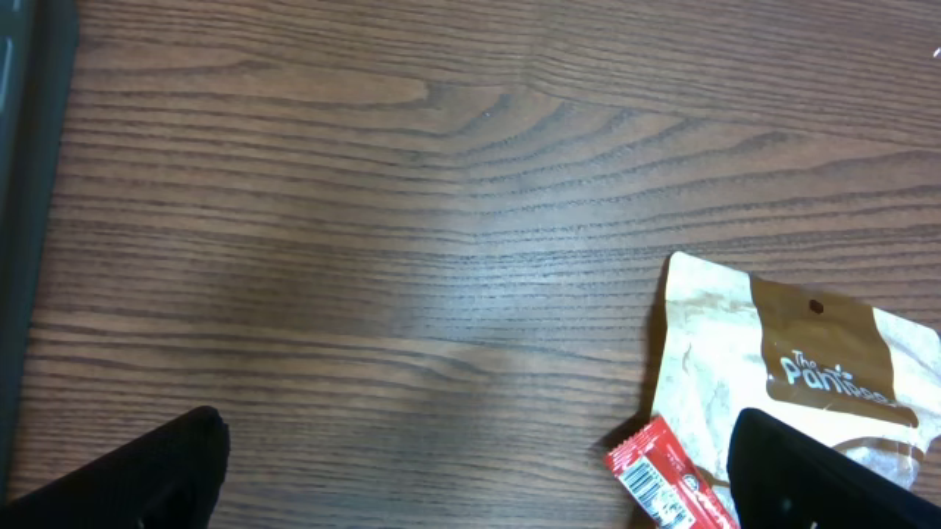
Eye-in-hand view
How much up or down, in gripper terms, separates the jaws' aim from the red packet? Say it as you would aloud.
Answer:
down: ten centimetres
